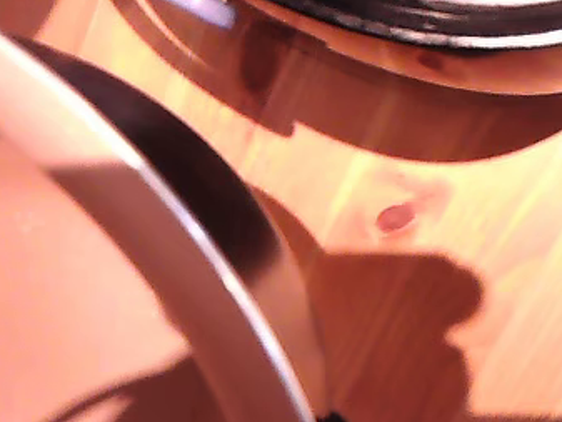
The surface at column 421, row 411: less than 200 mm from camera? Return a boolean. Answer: False
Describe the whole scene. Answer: A close view looks down on a light wooden surface with visible grain and knots. A round, pan-like object with a shiny rim fills the left side, and the dark, shiny curved edge of another object shows at the top right. Strong light casts dark shadows across the wood.
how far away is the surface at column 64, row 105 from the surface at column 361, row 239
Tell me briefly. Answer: 267 mm or so.
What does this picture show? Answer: It shows parts of two round, shiny-edged objects on a brightly lit wooden surface with dark shadows.
